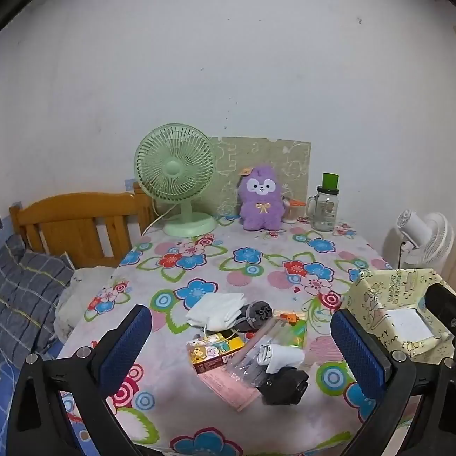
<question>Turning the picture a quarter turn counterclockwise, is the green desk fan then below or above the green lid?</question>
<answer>below</answer>
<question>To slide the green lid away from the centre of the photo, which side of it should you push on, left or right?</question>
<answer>left</answer>
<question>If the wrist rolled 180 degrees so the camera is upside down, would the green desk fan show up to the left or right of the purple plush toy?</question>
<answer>right</answer>
